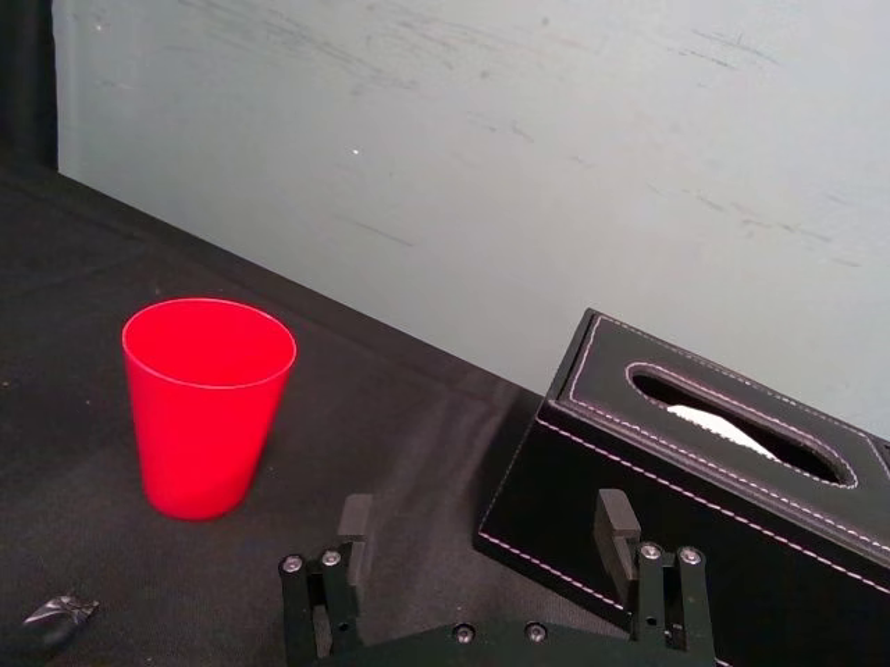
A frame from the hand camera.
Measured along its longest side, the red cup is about ninety-four millimetres.
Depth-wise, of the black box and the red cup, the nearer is the black box.
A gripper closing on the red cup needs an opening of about fifty-four millimetres.
